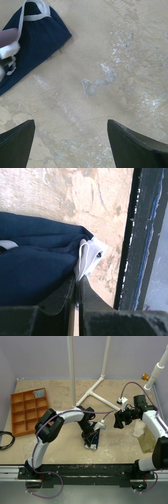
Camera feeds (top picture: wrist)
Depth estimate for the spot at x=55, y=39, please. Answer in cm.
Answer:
24.0 centimetres
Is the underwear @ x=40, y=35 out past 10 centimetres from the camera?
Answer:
yes
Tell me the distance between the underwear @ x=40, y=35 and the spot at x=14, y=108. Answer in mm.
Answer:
143 millimetres
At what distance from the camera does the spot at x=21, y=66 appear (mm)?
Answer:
254 millimetres
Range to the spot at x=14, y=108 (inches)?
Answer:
10.9 inches
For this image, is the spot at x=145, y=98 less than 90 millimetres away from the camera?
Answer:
no
